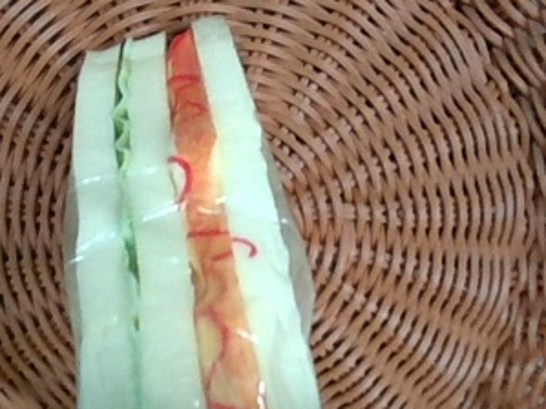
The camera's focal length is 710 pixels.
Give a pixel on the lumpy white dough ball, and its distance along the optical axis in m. I don't see a lumpy white dough ball.
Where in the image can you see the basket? (508,92)
